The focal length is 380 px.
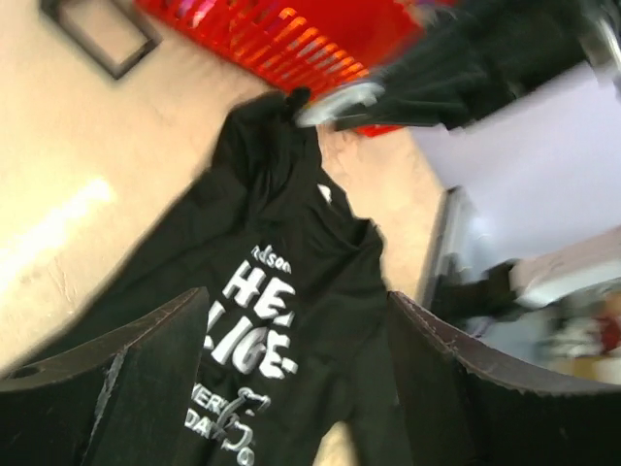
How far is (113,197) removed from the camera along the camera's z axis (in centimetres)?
29.6

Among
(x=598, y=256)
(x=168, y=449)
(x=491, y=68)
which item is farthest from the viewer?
(x=598, y=256)

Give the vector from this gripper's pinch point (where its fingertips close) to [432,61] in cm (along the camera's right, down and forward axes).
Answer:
(6.6, -11.2, 4.0)

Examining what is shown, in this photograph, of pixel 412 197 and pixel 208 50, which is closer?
pixel 208 50

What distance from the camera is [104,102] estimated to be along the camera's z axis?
30.9 centimetres

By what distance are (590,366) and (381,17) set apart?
1.444 metres

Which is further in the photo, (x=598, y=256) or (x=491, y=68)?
(x=598, y=256)

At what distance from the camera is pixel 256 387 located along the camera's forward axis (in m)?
0.321

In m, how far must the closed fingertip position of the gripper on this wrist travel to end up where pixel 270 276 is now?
0.242

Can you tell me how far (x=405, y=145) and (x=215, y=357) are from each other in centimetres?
55.2

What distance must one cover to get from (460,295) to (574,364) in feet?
3.319

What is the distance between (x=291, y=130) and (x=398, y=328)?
0.315 m

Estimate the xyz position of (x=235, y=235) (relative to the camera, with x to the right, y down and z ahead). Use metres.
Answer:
(-0.077, -0.001, 0.357)

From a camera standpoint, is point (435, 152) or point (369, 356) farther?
point (435, 152)

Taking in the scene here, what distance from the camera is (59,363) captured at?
77 millimetres

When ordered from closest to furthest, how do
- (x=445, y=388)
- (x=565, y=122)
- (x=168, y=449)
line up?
(x=445, y=388) < (x=168, y=449) < (x=565, y=122)

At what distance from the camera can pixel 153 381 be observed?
97 millimetres

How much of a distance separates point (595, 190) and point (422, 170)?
1.145 ft

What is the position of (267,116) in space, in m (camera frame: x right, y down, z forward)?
(-0.053, -0.128, 0.408)

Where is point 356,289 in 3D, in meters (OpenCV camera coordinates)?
(0.052, 0.070, 0.492)

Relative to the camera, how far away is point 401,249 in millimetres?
618

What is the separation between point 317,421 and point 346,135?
0.396 m

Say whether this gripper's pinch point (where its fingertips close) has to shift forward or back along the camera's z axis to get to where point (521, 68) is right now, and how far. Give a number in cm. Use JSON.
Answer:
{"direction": "forward", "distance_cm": 2.0}

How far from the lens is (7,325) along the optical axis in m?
0.230

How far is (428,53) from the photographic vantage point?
185mm

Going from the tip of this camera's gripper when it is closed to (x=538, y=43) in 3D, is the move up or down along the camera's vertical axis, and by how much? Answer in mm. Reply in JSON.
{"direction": "up", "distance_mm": 108}

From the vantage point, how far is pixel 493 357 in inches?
3.26
